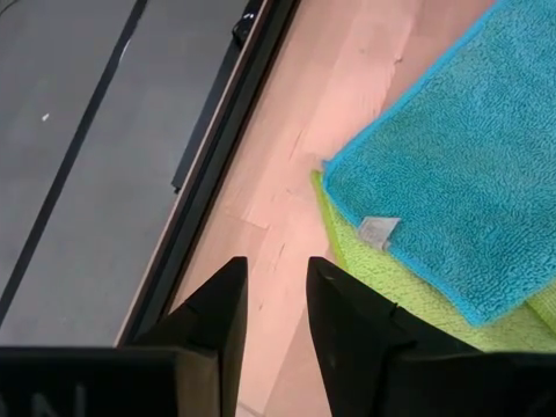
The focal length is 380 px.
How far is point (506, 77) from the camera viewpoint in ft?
0.845

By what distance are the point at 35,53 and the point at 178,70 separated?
0.961 meters

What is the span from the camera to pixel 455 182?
0.801ft

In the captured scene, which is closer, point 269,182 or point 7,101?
point 269,182

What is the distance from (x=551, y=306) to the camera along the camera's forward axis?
21.3 cm

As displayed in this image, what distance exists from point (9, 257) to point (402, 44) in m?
1.788

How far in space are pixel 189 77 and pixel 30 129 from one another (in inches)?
34.57

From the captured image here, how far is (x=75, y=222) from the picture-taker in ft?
4.777

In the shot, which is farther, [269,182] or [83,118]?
[83,118]

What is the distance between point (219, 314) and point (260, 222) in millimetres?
219

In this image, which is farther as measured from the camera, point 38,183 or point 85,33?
point 85,33

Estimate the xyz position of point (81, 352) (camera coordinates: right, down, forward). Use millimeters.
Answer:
(-18, 14, 34)

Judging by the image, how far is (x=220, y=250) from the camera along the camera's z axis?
293 millimetres

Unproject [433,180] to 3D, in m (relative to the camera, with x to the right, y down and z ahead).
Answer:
(0.099, -0.018, 0.250)

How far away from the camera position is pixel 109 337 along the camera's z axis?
4.163 ft

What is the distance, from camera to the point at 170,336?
0.199ft

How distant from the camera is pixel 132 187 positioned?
1.413m

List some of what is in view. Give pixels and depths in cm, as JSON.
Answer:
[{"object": "white tag", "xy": [378, 229], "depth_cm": 24.8}]
